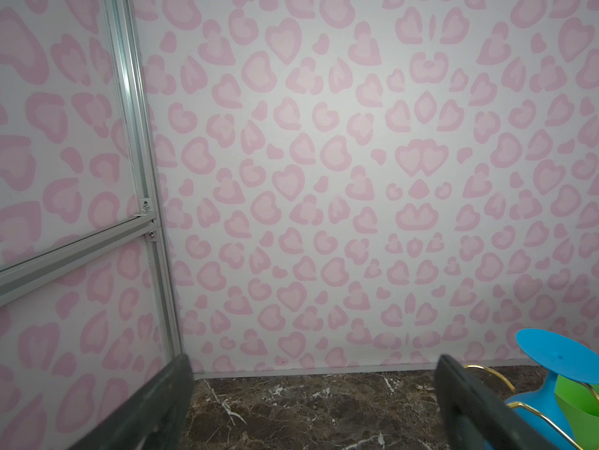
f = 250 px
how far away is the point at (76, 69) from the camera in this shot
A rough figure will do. approximately 16 inches
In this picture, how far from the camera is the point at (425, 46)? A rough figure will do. approximately 20 inches
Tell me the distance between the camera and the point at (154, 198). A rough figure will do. approximately 22 inches
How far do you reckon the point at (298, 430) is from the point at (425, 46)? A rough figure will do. approximately 31 inches
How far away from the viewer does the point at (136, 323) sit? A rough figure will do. approximately 21 inches
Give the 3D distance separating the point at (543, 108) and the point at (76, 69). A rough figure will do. approximately 35 inches
